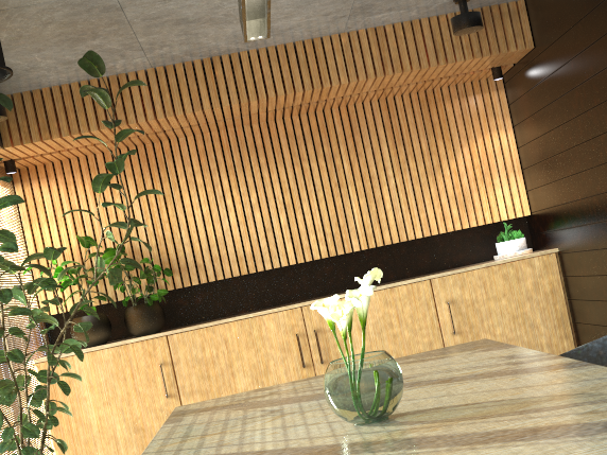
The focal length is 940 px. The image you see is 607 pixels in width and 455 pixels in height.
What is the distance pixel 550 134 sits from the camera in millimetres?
8322

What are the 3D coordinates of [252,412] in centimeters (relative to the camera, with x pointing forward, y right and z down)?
(437, -24, 86)

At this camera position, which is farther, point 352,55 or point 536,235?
point 536,235

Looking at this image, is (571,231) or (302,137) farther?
(302,137)

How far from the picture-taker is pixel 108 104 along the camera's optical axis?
655cm

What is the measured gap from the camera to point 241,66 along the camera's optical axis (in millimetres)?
8388

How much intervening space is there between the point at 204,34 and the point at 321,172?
7.50ft

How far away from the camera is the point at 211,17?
7.02m

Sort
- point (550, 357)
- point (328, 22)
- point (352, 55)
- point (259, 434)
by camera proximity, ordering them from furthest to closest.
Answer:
point (352, 55) → point (328, 22) → point (550, 357) → point (259, 434)

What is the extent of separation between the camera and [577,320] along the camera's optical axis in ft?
28.0

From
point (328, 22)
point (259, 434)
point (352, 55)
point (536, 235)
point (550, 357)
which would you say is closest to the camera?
point (259, 434)

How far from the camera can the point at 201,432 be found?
4.07 m

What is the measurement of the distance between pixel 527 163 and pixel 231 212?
2930 mm

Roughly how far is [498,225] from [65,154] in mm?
4280

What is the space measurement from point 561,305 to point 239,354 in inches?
120

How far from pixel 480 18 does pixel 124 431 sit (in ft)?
15.5

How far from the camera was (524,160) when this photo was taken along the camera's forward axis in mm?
9222

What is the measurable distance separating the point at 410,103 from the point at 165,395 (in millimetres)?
3684

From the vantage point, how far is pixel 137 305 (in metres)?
8.69

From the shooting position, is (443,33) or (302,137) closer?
(443,33)

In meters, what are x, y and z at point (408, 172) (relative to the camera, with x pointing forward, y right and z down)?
(9.32, 1.04, -0.55)

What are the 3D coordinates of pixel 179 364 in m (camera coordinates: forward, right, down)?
(8.50, -1.11, 1.23)

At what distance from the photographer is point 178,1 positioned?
651 cm
